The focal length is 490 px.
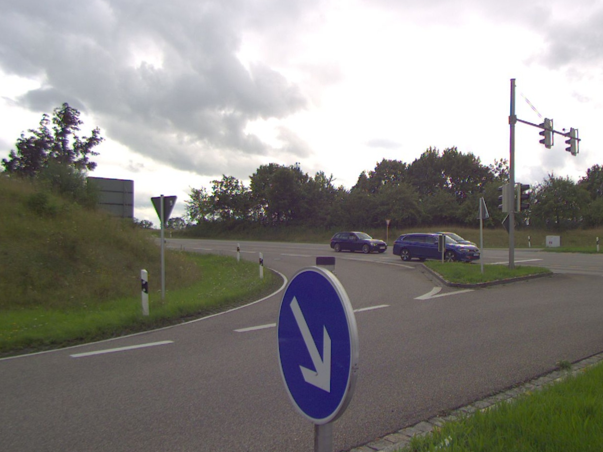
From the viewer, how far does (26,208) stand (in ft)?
56.5

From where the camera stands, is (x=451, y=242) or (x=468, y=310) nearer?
(x=468, y=310)

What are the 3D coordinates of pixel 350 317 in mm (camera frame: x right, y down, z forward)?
(995, 1768, 9804)

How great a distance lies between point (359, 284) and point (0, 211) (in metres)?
11.4

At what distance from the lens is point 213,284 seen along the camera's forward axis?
52.9ft

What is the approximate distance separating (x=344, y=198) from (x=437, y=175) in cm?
1523

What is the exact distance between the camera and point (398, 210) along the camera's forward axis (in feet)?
203

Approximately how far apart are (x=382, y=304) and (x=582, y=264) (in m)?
14.7

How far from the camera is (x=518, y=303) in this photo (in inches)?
438

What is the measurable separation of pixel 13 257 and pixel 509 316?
12.5m

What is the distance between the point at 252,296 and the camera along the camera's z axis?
1376 cm

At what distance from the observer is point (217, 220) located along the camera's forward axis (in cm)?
8061

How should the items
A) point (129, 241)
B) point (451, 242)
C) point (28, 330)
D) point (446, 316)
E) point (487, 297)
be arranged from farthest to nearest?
1. point (451, 242)
2. point (129, 241)
3. point (487, 297)
4. point (446, 316)
5. point (28, 330)

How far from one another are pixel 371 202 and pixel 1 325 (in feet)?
184

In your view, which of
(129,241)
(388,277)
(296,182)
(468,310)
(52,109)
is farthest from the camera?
(296,182)

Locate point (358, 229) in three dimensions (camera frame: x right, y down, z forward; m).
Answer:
(7.34, 0.45, 61.96)

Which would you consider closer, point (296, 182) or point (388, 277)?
point (388, 277)

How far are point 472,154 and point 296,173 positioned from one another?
28302 millimetres

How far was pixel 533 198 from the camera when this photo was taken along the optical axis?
55.4 metres

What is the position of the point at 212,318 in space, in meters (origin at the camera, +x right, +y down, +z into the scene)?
(-1.81, 1.85, 10.23)

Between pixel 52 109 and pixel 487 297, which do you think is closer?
pixel 487 297

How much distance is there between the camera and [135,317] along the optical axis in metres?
10.2

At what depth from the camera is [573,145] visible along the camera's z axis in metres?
24.1
